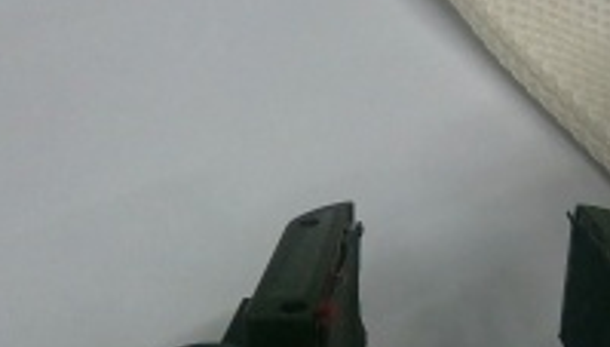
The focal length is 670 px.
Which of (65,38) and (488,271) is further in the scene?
(65,38)

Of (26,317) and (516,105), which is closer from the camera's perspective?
(26,317)

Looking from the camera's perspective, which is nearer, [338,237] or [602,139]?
[338,237]

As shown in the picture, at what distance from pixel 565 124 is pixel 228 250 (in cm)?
9.2

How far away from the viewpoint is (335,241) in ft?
0.305

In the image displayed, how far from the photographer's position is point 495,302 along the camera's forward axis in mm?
143

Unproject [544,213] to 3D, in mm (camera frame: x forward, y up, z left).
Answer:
(157, -10, -59)

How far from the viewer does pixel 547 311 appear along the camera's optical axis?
14.1cm

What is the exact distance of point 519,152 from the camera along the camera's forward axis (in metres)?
0.168

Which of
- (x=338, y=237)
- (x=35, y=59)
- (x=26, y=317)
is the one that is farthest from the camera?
(x=35, y=59)

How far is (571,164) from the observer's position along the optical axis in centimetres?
16.5

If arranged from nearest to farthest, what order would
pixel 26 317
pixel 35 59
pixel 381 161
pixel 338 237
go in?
1. pixel 338 237
2. pixel 26 317
3. pixel 381 161
4. pixel 35 59

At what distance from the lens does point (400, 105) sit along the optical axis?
179 mm

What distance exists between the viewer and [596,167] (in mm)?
165

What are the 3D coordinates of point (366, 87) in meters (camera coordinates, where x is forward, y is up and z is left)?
(0.183, 0.023, -0.017)

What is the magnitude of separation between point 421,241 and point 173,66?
0.273ft

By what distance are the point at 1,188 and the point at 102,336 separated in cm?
4.7

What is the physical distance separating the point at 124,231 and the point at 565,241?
103 millimetres

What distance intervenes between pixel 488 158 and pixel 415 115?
2.3 centimetres

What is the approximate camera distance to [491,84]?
183mm

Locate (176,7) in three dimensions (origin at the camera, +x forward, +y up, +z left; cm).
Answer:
(20.2, 4.6, 3.5)

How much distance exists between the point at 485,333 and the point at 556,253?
0.092ft

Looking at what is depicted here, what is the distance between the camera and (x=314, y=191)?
6.39 inches
